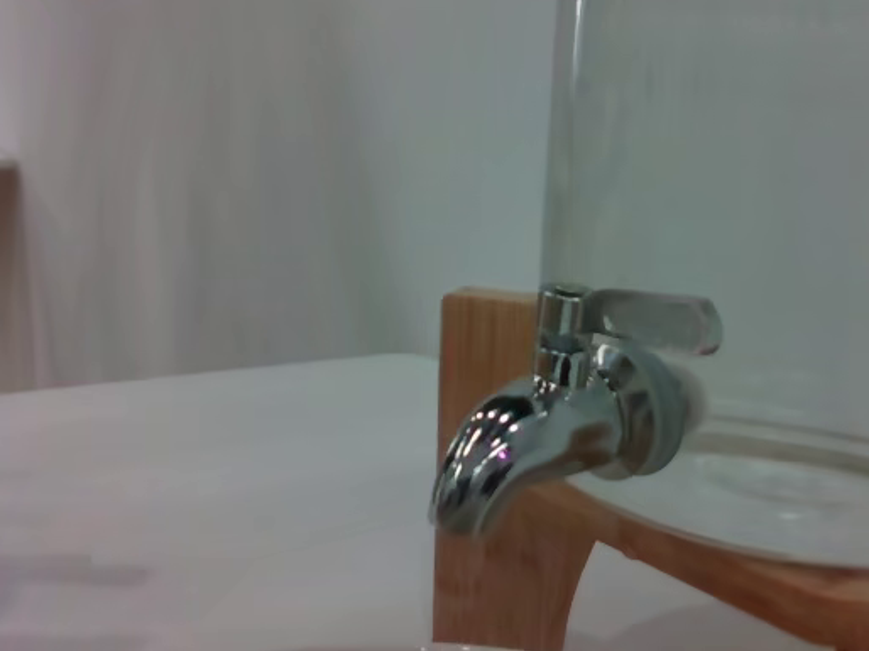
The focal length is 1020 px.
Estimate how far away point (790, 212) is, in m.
0.226
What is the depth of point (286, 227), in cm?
97.3
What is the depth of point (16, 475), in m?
0.517
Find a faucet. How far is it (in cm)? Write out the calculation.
Location: (550, 428)
Edges: (515, 380), (662, 467)
Span in the image = sqrt((662 - 515)^2 + (467 - 380)^2) = 171 px
Actual span: about 4.2 cm
Depth = focal length * actual span / span in the image = 1020 * 4.2 / 171 = 25.1 cm
